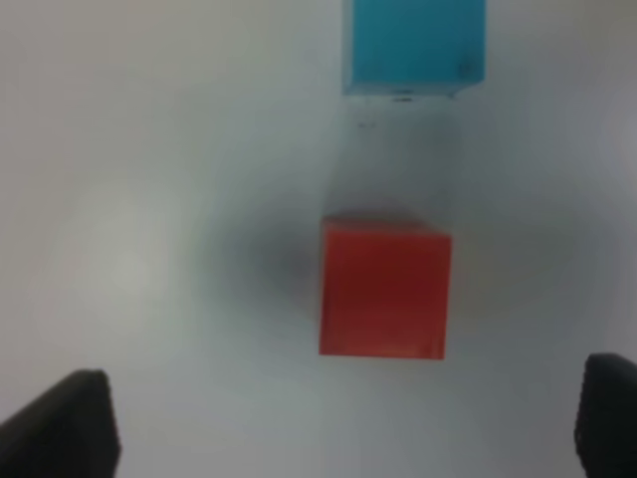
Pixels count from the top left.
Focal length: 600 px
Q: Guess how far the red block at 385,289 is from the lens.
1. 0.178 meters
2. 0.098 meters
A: 1.
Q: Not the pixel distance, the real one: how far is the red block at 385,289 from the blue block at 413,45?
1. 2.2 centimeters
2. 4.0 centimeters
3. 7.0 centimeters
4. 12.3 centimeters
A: 3.
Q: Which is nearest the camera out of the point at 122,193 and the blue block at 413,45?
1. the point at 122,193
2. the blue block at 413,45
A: 2.
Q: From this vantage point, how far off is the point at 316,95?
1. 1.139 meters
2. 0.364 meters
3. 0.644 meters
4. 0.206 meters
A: 4.
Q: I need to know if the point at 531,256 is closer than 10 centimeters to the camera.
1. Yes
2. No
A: 2.
